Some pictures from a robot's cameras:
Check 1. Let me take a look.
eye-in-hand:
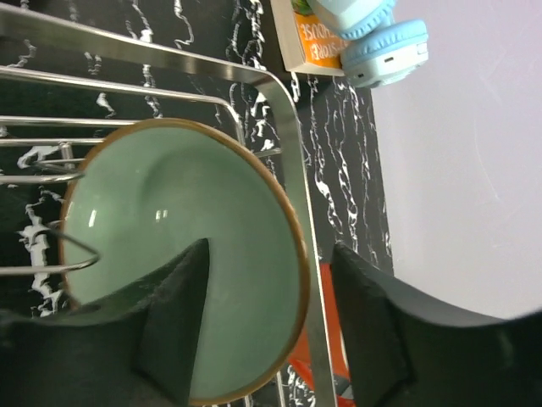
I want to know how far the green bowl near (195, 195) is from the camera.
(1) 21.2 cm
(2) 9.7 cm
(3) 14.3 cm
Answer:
3
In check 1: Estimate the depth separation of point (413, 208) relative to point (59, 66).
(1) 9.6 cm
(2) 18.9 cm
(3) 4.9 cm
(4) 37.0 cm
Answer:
4
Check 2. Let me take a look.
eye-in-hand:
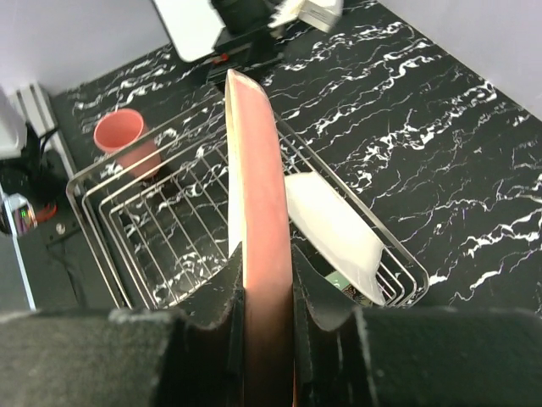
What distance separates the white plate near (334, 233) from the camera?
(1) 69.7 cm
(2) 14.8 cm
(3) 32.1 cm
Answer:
3
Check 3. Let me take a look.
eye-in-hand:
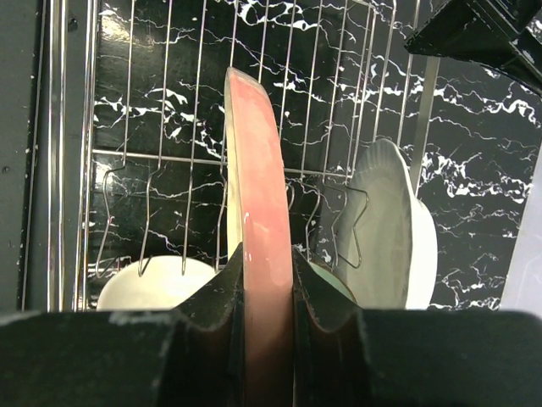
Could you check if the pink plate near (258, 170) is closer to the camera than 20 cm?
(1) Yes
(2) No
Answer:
1
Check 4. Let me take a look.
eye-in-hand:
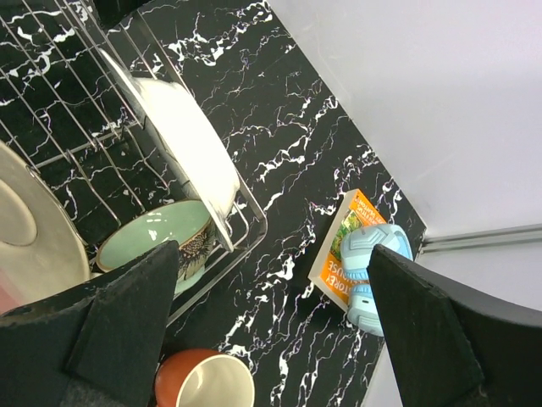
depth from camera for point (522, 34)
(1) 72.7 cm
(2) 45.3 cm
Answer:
2
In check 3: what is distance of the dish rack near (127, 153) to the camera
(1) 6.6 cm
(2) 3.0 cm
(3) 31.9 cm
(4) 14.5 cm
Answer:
3
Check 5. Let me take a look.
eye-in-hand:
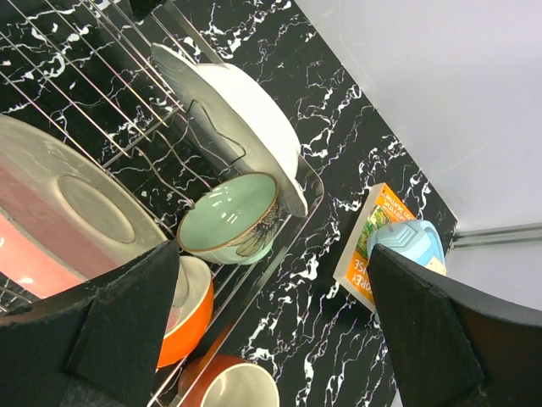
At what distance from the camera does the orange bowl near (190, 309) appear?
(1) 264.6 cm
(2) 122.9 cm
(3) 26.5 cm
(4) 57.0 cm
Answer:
3
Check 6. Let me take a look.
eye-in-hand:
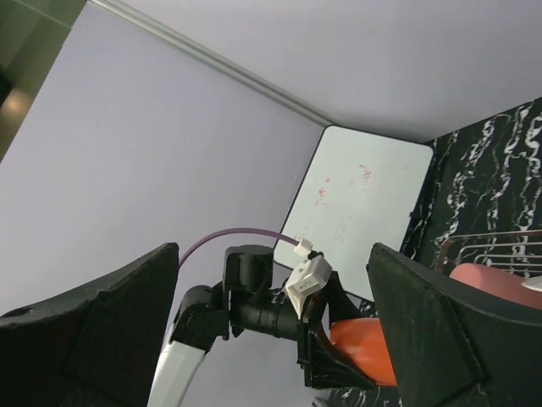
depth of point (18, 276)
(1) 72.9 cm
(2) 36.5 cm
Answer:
1
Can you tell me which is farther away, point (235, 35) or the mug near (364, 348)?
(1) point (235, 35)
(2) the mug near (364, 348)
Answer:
1
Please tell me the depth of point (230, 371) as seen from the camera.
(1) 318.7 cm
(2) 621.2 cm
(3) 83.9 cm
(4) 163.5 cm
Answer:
3
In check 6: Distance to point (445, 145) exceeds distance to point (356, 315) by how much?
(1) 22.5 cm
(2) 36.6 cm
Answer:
2
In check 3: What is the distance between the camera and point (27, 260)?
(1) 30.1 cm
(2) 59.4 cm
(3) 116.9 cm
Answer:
1
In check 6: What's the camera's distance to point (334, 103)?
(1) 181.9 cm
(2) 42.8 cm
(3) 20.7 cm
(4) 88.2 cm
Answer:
4
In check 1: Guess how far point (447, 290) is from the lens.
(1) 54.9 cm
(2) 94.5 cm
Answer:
1
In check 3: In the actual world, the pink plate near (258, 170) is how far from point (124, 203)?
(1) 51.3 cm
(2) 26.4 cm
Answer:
2
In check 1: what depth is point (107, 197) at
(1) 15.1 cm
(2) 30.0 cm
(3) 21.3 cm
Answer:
1
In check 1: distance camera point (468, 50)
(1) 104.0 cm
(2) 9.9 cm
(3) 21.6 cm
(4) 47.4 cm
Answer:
4
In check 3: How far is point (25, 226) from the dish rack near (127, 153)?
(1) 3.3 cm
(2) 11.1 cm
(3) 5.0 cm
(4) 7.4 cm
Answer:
2
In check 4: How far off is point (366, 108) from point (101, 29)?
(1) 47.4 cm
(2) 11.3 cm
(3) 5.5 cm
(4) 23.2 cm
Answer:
1
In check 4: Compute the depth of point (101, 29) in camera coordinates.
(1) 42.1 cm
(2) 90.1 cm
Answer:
1
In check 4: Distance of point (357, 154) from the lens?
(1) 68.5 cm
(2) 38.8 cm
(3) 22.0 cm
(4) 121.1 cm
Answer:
1
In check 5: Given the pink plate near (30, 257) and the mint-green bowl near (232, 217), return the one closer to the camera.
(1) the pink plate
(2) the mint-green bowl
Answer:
1
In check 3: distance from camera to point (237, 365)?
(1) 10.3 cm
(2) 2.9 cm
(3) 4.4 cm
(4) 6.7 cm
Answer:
4
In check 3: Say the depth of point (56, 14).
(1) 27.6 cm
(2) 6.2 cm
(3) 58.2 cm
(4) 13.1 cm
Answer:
1
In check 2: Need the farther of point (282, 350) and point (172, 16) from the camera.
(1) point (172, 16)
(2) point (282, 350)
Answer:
1
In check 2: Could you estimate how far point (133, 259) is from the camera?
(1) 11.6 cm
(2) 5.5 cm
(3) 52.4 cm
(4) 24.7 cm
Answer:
3
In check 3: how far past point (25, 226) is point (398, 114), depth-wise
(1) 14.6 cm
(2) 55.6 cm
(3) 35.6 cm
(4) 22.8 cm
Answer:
1
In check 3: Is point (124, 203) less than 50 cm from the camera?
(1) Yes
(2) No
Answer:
1
